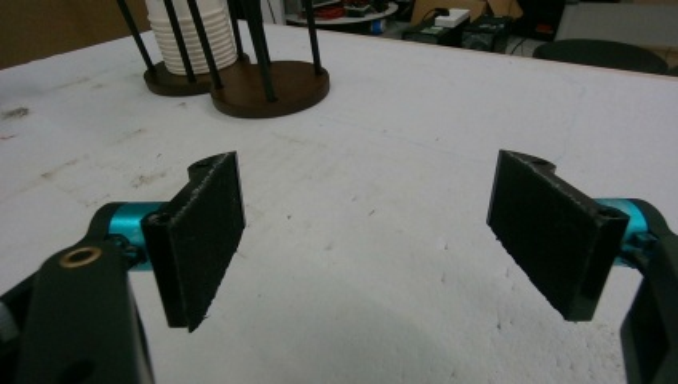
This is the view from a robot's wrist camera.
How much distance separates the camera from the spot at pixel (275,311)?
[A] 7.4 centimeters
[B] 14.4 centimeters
[B]
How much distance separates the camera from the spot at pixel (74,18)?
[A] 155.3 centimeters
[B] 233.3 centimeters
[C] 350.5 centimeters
[A]
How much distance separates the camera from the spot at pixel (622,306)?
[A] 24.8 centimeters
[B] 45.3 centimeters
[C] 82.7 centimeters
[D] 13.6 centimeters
[D]
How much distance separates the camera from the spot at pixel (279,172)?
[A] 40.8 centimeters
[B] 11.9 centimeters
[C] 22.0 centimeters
[C]
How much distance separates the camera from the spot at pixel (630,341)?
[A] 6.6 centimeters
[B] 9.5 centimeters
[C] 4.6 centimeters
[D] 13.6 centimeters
[A]
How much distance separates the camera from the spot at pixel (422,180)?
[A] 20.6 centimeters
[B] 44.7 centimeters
[A]
